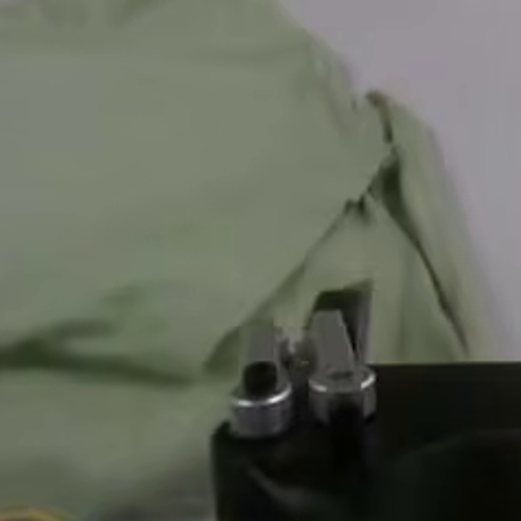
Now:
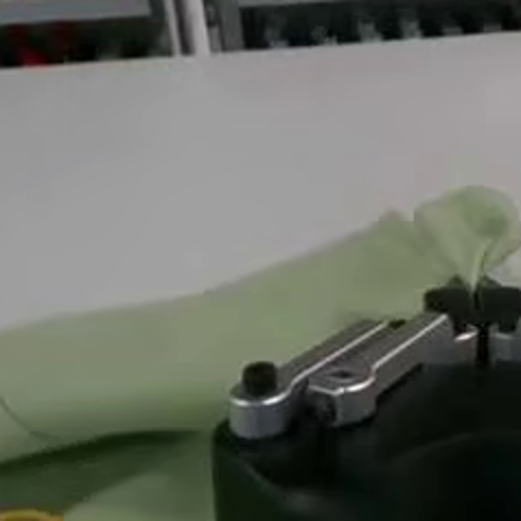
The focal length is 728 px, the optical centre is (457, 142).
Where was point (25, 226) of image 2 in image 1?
[10, 38]
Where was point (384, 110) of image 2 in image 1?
out of view
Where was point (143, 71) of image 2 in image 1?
out of view
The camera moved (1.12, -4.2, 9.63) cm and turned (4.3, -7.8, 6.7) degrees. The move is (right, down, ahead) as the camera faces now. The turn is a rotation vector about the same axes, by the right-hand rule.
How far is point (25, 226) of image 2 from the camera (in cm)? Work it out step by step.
Match in image 1: (10, 38)
Lens distortion: small
Corrected for the turn = (10, 38) rotated by (-4.3, 7.8, -6.7) degrees = (133, 142)
Disparity in x = 133 - 25 = 108 px
Pixels from centre = 133 - 457 = -324 px
Depth = (focal length · move right - pixels from centre · move ahead) / disparity = (728 · 1.12 - (-324) · 9.63) / 108 = (815.36 - (-3120.12)) / 108 = 3935.48 / 108 = 36.4 cm
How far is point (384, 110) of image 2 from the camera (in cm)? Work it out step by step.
Match in image 1: out of view, so can't triangulate
Depth ≈ 48.0 cm
